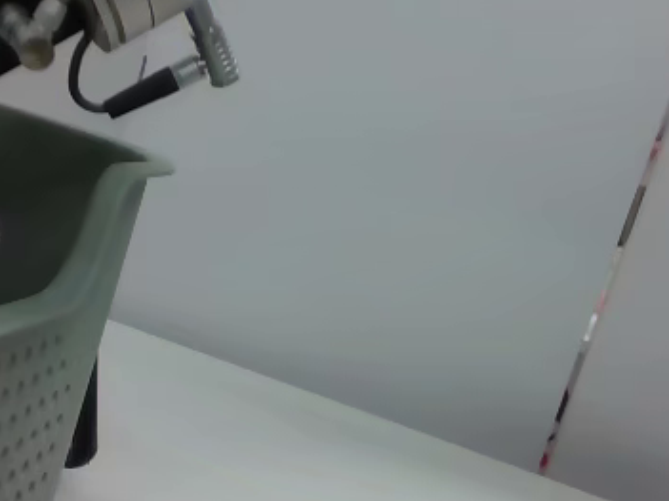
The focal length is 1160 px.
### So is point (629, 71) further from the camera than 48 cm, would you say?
yes

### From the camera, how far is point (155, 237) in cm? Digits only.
94.5

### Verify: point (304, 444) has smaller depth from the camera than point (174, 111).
yes

